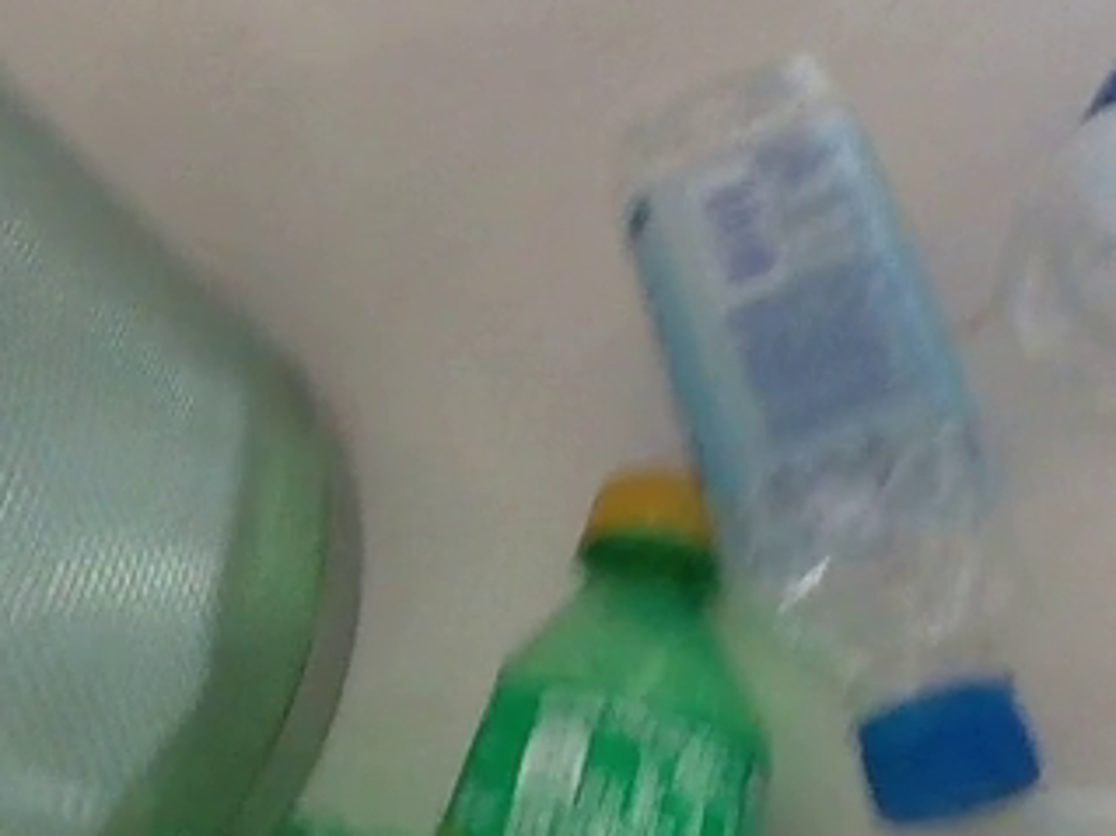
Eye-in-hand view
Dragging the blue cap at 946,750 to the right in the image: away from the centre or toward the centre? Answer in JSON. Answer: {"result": "away from the centre"}
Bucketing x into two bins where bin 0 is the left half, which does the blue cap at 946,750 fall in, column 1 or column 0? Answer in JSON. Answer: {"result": "column 1"}
